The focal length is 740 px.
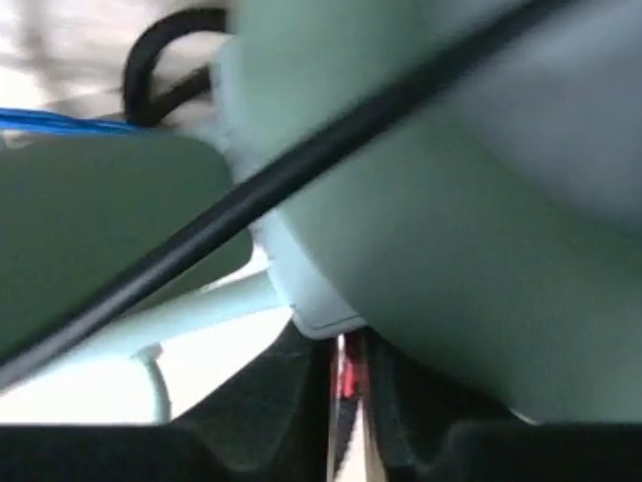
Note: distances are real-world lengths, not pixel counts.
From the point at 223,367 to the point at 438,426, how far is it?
0.123 metres

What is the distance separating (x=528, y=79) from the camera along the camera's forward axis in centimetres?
11.8

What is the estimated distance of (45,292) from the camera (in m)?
0.117

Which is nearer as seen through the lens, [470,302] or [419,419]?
[419,419]

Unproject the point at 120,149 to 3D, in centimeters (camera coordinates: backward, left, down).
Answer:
(-13.3, 3.5, -1.6)

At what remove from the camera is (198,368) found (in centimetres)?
19.5

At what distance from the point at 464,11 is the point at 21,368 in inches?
3.43

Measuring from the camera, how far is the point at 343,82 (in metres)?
0.109

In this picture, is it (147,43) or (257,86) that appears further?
(147,43)

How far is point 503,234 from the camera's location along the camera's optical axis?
0.361 feet

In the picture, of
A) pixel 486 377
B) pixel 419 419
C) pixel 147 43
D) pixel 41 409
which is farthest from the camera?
pixel 41 409

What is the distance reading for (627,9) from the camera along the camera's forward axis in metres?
0.115

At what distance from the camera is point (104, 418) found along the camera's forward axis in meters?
0.208

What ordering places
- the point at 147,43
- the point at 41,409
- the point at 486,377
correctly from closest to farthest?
1. the point at 486,377
2. the point at 147,43
3. the point at 41,409

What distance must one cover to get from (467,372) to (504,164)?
0.130ft

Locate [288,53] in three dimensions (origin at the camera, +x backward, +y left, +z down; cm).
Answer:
(-10.7, 0.5, -2.7)

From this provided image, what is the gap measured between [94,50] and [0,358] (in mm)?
71

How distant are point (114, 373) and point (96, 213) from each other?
87 mm

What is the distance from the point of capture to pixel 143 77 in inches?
6.07

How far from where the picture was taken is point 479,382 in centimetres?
9.4

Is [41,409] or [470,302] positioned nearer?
[470,302]

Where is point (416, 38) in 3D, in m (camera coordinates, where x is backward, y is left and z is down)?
(-0.114, -0.015, -0.031)

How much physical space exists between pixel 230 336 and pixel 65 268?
7.3 cm
